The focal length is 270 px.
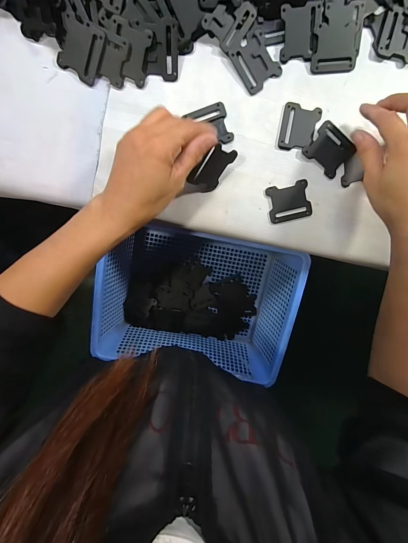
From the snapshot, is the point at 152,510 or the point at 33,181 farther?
the point at 33,181

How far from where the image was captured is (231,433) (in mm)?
221

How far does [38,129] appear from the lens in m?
0.298

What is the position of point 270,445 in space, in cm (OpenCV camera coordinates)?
(5.4, 14.0, 21.5)

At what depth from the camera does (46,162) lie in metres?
0.301

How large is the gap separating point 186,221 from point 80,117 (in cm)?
16.4

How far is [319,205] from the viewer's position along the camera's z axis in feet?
1.054

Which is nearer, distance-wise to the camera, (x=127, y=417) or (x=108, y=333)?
(x=127, y=417)

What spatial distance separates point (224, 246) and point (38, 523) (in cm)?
40.3

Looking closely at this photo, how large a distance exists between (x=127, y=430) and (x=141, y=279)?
0.304m

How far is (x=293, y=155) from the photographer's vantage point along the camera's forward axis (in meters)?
0.311

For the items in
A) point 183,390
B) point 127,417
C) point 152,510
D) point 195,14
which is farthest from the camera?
point 195,14

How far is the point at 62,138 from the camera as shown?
0.300m

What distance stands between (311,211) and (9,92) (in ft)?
1.209

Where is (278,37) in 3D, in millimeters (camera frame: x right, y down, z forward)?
(81, -255, 289)

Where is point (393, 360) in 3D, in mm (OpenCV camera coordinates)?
(202, 95, 283)

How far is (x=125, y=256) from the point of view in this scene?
46.8 cm

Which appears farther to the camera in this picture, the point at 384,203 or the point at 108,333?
the point at 108,333

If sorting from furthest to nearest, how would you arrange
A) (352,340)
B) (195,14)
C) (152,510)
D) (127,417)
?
(352,340), (195,14), (127,417), (152,510)

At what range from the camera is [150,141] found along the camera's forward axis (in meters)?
0.220

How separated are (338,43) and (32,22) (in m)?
0.324

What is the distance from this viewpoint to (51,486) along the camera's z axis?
0.150m

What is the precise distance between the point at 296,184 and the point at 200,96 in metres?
0.148
